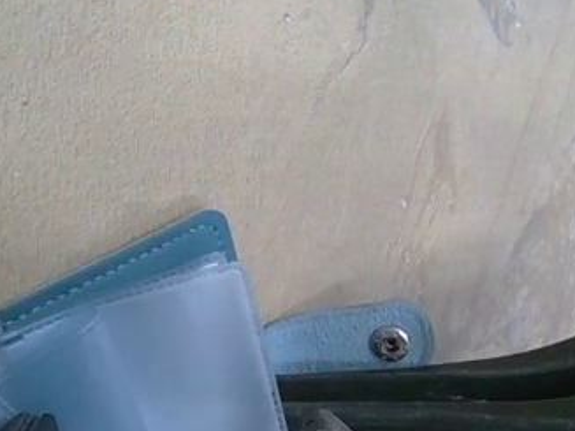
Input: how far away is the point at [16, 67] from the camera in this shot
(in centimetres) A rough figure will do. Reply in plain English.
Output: The distance from the camera to the point at [16, 67] is 14 cm.
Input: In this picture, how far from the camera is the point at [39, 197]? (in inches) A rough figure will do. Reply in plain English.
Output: The point at [39, 197] appears at a camera distance of 6 in.
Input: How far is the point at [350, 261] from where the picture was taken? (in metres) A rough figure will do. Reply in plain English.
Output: The point at [350, 261] has a depth from the camera of 0.23 m.
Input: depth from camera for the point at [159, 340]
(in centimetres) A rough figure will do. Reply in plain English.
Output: From where the picture was taken, the point at [159, 340] is about 16 cm away.
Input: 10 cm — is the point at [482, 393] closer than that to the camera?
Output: No.
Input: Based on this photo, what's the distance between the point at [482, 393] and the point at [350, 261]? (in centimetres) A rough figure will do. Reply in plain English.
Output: A straight line from the point at [482, 393] to the point at [350, 261] would be 6 cm long.
